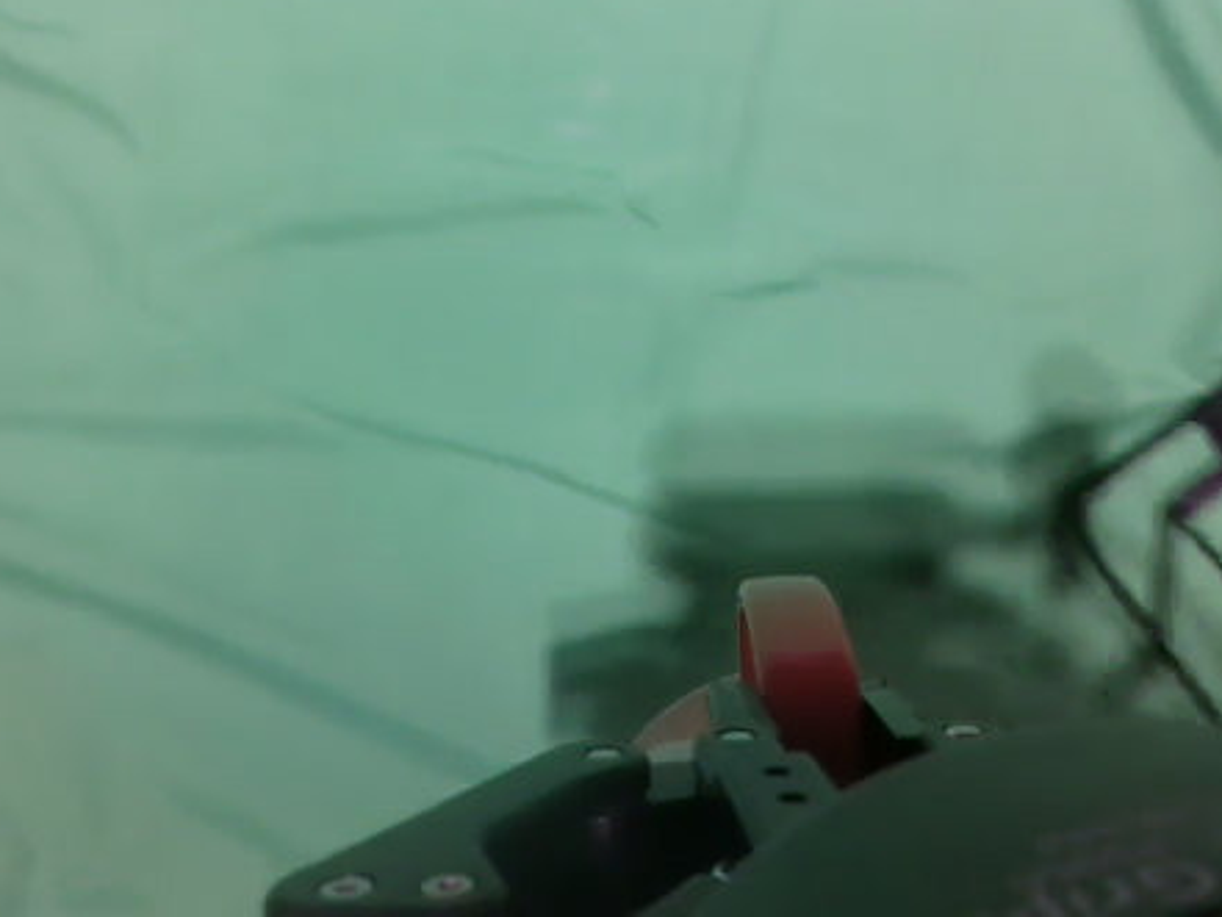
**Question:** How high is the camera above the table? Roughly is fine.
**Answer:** 42 cm

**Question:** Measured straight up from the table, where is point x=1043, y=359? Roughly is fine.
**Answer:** 0 cm

